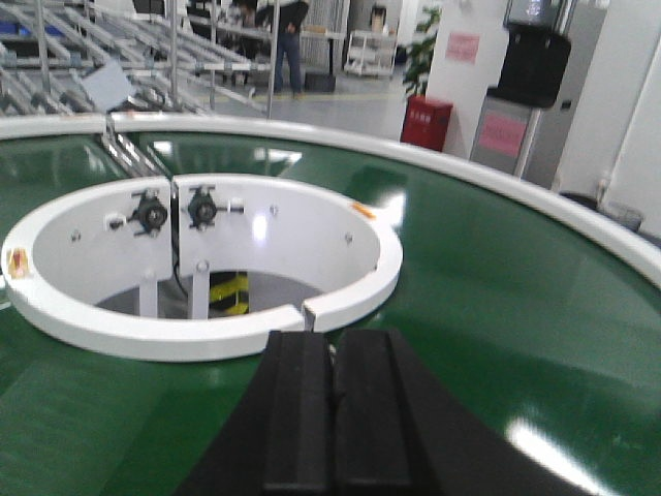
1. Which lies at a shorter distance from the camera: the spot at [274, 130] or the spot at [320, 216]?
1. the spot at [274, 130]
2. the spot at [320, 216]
2
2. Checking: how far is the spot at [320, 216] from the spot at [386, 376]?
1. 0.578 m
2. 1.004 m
2
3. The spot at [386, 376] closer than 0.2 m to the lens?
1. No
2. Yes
2
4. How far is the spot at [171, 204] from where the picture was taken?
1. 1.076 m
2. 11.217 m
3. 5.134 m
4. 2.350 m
1
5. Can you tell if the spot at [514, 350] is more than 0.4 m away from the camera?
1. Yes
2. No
1
